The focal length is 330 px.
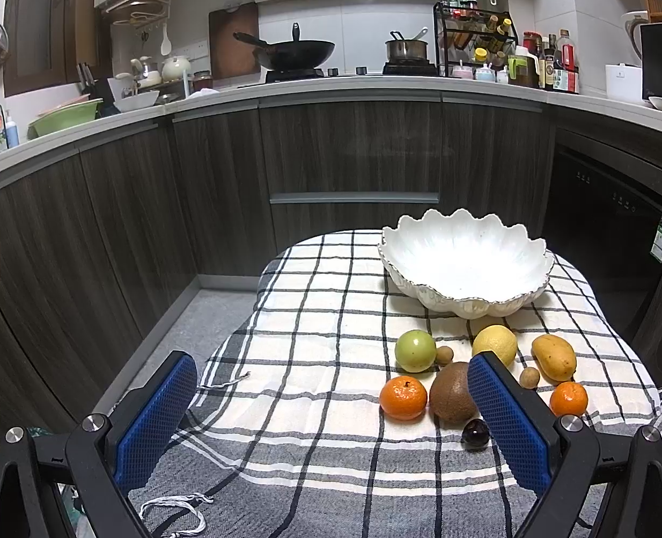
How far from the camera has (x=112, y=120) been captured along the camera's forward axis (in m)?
0.746

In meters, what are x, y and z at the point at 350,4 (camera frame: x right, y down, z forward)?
(0.090, -1.226, 1.175)

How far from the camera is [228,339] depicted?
0.432 m

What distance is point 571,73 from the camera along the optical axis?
2.449ft

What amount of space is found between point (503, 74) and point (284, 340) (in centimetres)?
127.6

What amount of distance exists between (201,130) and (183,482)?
110.7 centimetres

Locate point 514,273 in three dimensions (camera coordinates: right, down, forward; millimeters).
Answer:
(314, 9, 505)

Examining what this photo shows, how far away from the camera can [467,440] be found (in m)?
0.263

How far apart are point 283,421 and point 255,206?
0.960m

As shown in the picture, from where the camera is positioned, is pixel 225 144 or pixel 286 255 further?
pixel 225 144

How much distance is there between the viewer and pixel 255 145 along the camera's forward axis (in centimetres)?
104.5

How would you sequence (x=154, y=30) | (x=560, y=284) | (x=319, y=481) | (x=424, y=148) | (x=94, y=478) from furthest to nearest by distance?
(x=154, y=30)
(x=424, y=148)
(x=560, y=284)
(x=319, y=481)
(x=94, y=478)

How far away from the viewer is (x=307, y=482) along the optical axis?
25.2 cm

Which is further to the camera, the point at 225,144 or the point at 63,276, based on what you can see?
the point at 225,144

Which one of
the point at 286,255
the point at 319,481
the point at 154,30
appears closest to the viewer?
the point at 319,481

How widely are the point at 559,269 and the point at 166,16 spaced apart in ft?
6.352

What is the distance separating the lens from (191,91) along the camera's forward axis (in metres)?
1.326

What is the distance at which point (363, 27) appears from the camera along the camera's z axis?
1.231m

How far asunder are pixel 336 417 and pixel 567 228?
0.939 meters

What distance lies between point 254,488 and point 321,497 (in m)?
0.059

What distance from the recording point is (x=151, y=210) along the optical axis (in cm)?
102.2

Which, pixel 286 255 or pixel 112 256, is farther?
pixel 112 256

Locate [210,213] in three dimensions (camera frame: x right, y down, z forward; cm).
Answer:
(-46.7, -21.2, 120.4)
